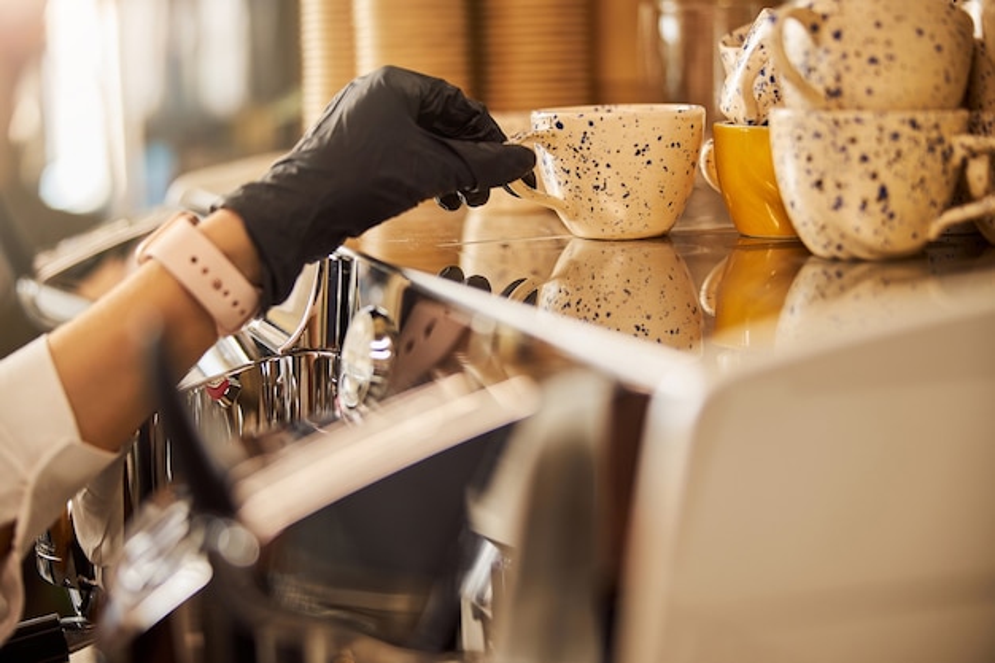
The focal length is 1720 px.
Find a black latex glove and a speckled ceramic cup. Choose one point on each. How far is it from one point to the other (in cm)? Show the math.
Black latex glove: at (372, 169), depth ≈ 84.7 cm
Speckled ceramic cup: at (615, 166), depth ≈ 92.1 cm
Offset in the image plane ≈ 12.5 cm
Depth offset = 92.1 - 84.7 = 7.4 cm
Total distance = √(offset in the image plane² + depth offset²) = √(12.5² + 7.4²) = 14.5 cm
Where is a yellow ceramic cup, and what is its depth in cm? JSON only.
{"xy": [746, 178], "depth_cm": 91.7}
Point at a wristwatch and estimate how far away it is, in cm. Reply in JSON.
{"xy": [202, 271], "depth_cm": 83.4}
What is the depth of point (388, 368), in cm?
77.3
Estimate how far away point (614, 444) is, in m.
0.636
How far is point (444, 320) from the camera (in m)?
0.766
